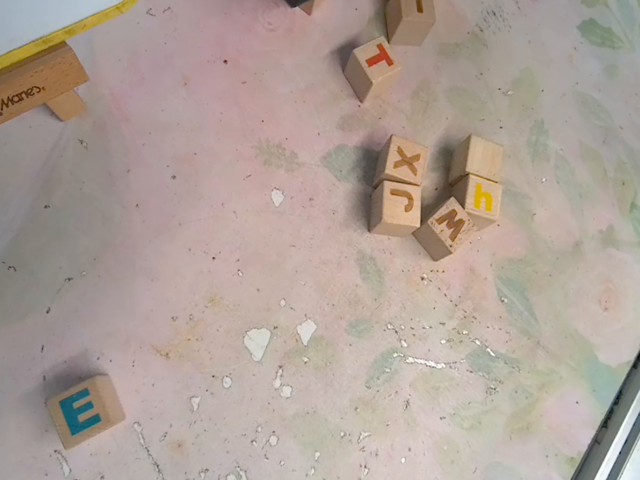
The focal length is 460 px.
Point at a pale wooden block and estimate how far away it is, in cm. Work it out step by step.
Location: (394, 199)
Edges: (371, 206), (420, 210)
Size in pixels = sqrt((420 - 371)^2 + (210 - 206)^2) = 49 px
Physical size: about 3.5 cm
Depth = focal length * physical size / size in pixels = 460 * 3.5 / 49 = 32.9 cm
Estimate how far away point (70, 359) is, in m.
0.286
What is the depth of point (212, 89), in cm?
33.6
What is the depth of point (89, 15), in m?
0.268
